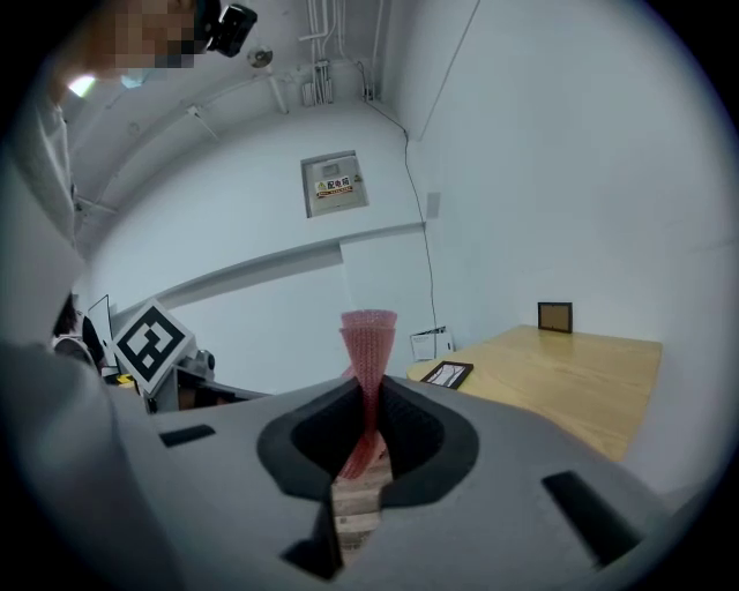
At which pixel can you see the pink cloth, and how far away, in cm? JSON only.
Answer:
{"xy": [367, 341], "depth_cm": 9.9}

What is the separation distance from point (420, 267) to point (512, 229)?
27.24 inches

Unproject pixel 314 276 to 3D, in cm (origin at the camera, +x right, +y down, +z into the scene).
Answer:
(-43.7, -10.9, 129.4)

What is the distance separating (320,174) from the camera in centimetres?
123.1

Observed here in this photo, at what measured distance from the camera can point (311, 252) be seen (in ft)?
4.262

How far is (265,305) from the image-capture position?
1252mm

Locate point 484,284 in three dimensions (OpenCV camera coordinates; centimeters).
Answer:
(64.2, -3.5, 88.9)

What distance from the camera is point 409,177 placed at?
4.034 ft

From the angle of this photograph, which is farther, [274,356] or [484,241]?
[274,356]

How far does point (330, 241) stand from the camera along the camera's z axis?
1213mm

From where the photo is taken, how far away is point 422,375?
1.730 ft

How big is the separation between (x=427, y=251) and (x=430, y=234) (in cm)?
12.6

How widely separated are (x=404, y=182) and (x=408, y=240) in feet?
1.547

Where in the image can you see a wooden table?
(582, 375)

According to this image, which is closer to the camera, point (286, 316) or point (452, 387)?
point (452, 387)

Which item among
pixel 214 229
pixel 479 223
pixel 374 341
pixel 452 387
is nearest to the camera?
pixel 374 341

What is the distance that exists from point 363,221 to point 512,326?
1.118 m

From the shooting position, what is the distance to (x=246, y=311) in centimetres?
123.4

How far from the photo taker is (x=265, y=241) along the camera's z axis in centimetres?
113.0
